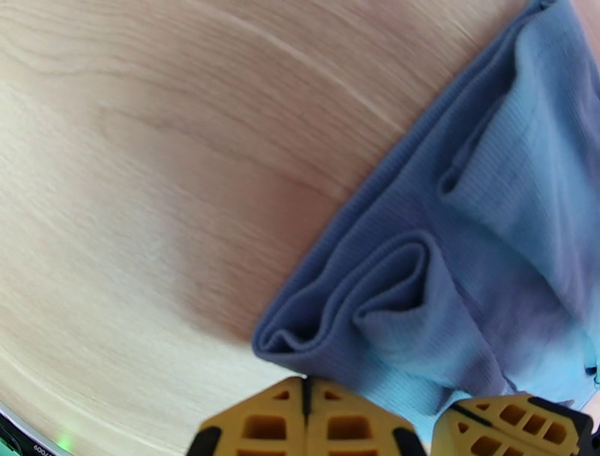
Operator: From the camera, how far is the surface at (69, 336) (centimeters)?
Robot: 9.3cm.
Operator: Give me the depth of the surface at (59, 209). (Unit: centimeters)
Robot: 7.7cm.
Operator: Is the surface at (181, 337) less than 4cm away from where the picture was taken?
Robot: Nope.
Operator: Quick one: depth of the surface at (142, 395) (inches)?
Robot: 4.2in.
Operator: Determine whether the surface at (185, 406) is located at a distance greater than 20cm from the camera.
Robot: Nope.
